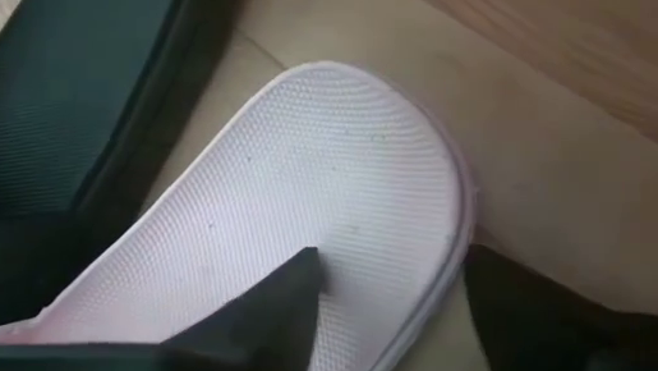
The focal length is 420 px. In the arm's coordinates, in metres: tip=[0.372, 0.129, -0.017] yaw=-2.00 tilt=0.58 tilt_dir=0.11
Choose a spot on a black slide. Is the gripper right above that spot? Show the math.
Black slide: at (68, 111)
Spot straight below the gripper: (395, 259)
Gap right in the picture ≈ -0.104 m
Gap up in the picture ≈ 0.046 m
Picture right, in the arm's axes = (cos(yaw), sin(yaw)) = (cos(-2.00), sin(-2.00)) = (-0.416, -0.909)
Picture up, in the arm's axes = (-sin(yaw), cos(yaw)) = (0.909, -0.416)
Move = gap right × picture right + gap up × picture up = -0.104 × (-0.416, -0.909) + 0.046 × (0.909, -0.416) = (0.085, 0.075) m
Target = tip + move = (0.372, 0.129) + (0.085, 0.075) = (0.457, 0.204) m
Distance to move = √(0.085² + 0.075²) = 0.113 m
Lined up (within 0.02 m)? 0.113 ≥ 0.02, so no
